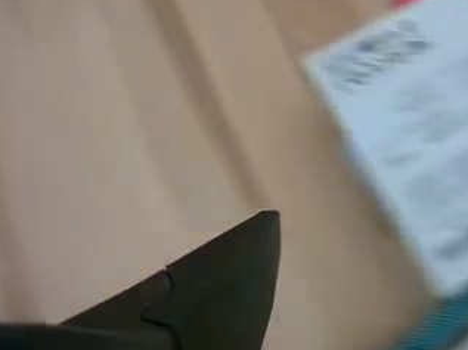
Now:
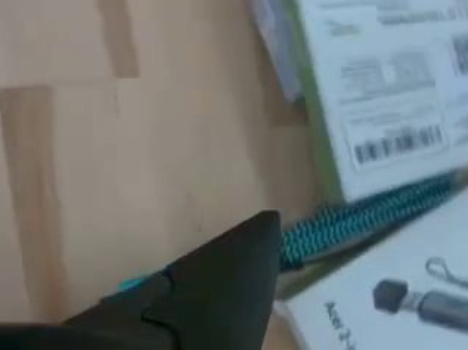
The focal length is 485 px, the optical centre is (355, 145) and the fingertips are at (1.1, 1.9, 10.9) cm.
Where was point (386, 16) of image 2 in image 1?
[432, 135]
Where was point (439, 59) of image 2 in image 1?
out of view
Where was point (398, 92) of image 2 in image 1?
[464, 192]
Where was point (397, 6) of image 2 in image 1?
[441, 121]
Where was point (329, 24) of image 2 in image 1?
[386, 161]
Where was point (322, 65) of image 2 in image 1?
[392, 195]
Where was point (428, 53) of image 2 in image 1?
out of view
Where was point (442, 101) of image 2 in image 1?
out of view
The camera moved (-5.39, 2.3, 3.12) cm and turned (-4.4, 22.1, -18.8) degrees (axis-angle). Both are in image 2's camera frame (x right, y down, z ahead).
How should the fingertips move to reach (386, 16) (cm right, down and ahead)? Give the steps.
Same point in image 1: (432, 135)
Lens distortion: small
Corrected for the turn = (432, 135) rotated by (4.4, -22.1, 18.8) degrees = (251, 92)
Shift in x = 251 - 386 = -135 px
Pixels from centre = 251 - 355 = -104 px
Depth = (focal length · move right - pixels from centre · move ahead) / shift = (485 · (-5.39) - (-104) · 3.12) / (-135) = (-2614.15 - (-324.48)) / (-135) = -2289.67 / (-135) = 17.0 cm
Right of the camera = (x - centre x) · depth / focal length = (386 - 355) · 17.0 / 485 = 1.1 cm
Down from the camera = (y - centre y) · depth / focal length = (16 - 145) · 17.0 / 485 = -4.5 cm
From the fingertips = (right, down, depth) - fingertips = (1.1, -4.5, 17.0) - (1.1, 1.9, 10.9) = (0.0, -6.4, 6.1) cm
Would closing now pinch that exact spot? no
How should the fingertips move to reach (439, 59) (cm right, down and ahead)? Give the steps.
Same point in image 1: out of view, so can't triangulate
Estimated depth ≈ 18.0 cm
Right of the camera = (x - centre x) · depth / focal length = (439 - 355) · 18.0 / 485 = 3.1 cm
Down from the camera = (y - centre y) · depth / focal length = (59 - 145) · 18.0 / 485 = -3.2 cm
From the fingertips = (right, down, depth) - fingertips = (3.1, -3.2, 18.0) - (1.1, 1.9, 10.9) = (2.0, -5.1, 7.1) cm
Would closing now pinch that exact spot? no
